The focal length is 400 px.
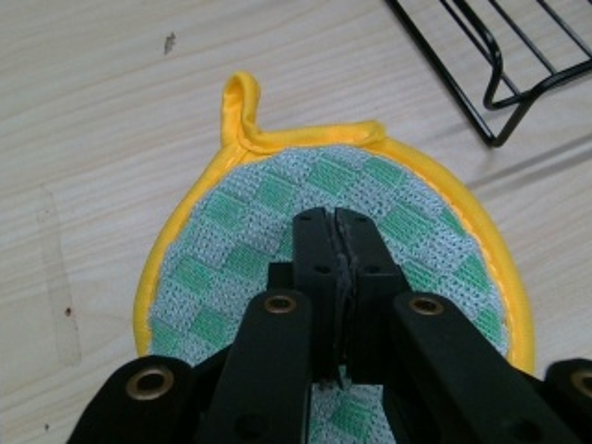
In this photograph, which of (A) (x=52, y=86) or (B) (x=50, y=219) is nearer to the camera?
(B) (x=50, y=219)

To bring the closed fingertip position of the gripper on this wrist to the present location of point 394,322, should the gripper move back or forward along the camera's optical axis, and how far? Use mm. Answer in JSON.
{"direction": "back", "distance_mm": 43}

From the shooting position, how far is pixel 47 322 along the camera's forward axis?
17.3 cm

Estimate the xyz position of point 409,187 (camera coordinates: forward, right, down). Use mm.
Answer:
(111, 31, -9)

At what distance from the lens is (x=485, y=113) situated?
0.19 metres

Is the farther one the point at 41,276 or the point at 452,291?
the point at 41,276

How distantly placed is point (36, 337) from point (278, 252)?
0.423 ft

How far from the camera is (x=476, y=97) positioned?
7.75 inches

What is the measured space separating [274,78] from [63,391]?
174mm

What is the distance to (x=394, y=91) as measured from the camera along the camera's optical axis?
20.2 centimetres

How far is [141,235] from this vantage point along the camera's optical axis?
0.18 meters

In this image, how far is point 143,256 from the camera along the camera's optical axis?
18.1 cm

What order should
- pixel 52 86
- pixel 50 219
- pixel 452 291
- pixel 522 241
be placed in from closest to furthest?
pixel 452 291, pixel 522 241, pixel 50 219, pixel 52 86

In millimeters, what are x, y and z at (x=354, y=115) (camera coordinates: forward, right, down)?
(199, 29, -53)

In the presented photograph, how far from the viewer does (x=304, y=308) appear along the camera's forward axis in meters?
0.07

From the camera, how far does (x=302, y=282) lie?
7.8 cm

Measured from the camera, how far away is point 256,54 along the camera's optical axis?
21.9cm

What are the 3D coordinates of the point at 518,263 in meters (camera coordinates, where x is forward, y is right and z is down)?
(0.166, 0.093, 0.017)

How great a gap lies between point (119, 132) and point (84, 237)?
0.06 metres

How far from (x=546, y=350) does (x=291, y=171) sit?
0.401 feet

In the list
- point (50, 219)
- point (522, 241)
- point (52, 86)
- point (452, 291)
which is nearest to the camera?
point (452, 291)

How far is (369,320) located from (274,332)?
0.075 ft

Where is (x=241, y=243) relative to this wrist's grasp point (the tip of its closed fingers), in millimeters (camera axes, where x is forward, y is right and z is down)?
(0, -25, -2)

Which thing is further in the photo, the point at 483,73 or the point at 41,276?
the point at 483,73

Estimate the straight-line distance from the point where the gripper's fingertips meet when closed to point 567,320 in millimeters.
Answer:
111

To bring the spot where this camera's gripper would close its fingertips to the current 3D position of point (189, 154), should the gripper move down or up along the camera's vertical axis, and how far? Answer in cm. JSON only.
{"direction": "up", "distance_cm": 4.1}

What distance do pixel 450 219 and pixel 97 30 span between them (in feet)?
0.77
